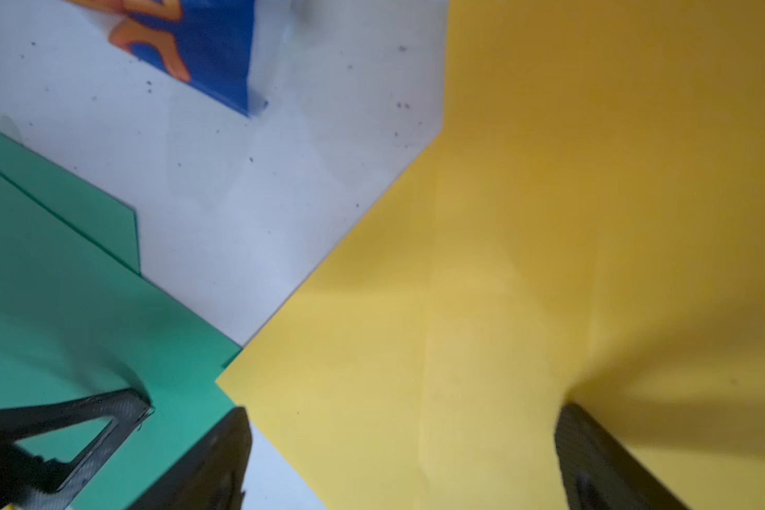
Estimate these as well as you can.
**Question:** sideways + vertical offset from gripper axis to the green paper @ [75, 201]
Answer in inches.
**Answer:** You'd move 6.1 inches to the left and 0.9 inches up.

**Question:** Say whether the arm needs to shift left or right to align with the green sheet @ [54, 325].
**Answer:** Should be left.

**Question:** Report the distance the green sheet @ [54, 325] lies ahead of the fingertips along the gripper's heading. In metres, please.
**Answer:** Looks like 0.096 metres.

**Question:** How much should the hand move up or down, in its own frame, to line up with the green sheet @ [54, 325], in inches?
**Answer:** Move the gripper 2.2 inches down.

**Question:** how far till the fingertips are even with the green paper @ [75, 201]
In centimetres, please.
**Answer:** Estimated 8.6 centimetres.

